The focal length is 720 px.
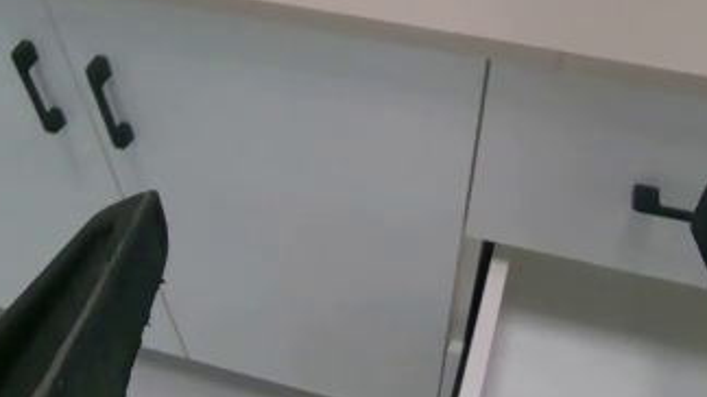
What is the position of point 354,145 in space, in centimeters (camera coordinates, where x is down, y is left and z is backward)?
(-4.9, 0.0, -66.3)

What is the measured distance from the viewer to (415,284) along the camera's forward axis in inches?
31.37

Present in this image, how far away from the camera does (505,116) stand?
23.18 inches

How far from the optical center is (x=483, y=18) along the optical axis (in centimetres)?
54.1

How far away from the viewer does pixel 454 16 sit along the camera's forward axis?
0.543m

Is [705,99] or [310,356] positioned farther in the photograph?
[310,356]

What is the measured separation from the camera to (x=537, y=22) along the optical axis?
539 millimetres

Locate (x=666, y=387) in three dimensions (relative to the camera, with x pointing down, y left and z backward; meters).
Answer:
(0.215, -0.355, -0.788)

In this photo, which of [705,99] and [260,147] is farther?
[260,147]

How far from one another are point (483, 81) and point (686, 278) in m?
0.283

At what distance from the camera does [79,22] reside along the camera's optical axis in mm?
649

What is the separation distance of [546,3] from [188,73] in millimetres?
315

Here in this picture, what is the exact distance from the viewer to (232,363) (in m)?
1.075

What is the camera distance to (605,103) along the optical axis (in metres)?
0.546

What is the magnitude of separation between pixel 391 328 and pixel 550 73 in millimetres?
432

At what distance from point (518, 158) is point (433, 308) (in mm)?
268

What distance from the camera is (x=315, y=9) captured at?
550 mm

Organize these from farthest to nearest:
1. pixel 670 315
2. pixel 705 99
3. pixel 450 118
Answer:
pixel 670 315 > pixel 450 118 > pixel 705 99

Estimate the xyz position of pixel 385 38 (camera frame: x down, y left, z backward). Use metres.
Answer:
(-0.121, -0.023, -0.549)

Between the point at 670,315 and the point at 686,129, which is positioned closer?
the point at 686,129

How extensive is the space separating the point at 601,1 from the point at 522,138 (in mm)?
123

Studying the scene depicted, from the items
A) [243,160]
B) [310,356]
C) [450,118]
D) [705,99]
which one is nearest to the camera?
[705,99]

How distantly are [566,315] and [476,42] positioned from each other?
17.56 inches
